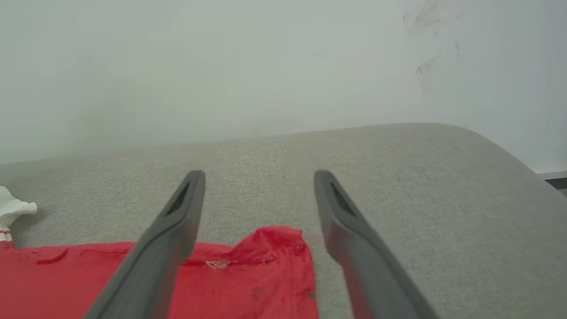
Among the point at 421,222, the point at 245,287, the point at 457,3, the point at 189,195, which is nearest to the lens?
the point at 189,195

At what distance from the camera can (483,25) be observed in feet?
1.741

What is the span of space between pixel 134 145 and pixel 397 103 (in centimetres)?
58.9

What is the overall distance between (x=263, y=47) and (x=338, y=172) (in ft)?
1.044

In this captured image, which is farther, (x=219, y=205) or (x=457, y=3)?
(x=457, y=3)

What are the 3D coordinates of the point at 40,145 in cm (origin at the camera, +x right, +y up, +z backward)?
(-57.3, 3.5, -59.3)

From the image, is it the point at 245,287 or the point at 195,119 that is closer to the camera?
the point at 245,287

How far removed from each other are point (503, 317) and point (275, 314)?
0.496 ft

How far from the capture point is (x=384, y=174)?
0.316 m

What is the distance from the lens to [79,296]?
0.652 feet

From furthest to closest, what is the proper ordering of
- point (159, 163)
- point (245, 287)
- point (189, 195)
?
point (159, 163) → point (245, 287) → point (189, 195)

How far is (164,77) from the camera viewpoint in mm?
535

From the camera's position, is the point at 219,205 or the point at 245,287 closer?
the point at 245,287

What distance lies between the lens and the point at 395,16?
1.676 ft

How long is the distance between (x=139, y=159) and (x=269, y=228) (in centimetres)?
25.9

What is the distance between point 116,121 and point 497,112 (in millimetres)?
832

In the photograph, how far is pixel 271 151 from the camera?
0.376 metres

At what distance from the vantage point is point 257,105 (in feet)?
1.919

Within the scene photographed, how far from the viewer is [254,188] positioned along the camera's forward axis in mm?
305

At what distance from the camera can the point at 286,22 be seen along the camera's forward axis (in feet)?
1.647

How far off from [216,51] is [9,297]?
46.4 cm

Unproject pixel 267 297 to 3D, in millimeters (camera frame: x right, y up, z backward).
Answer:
(-11, -97, -193)

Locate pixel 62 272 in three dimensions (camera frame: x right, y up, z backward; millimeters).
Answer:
(-190, -98, -216)
